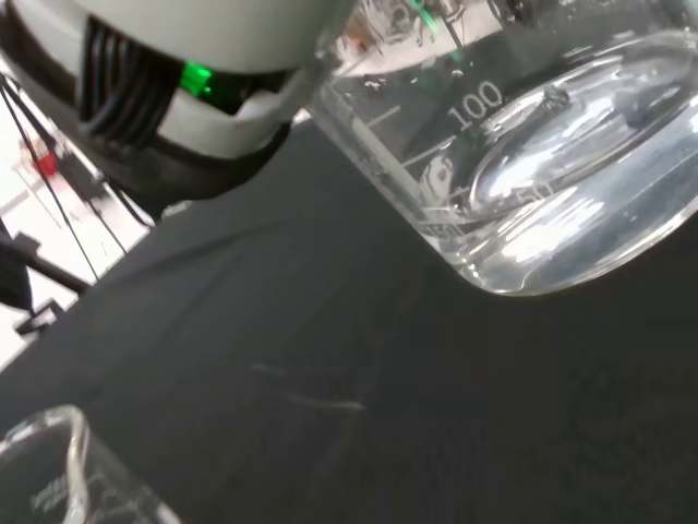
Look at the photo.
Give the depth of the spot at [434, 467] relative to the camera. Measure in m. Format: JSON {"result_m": 0.252}
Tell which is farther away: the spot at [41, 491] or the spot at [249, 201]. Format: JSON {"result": "spot at [249, 201]"}
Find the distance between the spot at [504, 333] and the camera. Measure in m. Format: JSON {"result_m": 0.299}
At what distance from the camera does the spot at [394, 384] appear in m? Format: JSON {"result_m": 0.307}
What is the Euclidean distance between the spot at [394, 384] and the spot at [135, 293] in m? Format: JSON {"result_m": 0.392}
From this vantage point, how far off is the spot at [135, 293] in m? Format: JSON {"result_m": 0.629}
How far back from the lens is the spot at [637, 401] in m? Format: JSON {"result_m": 0.231}
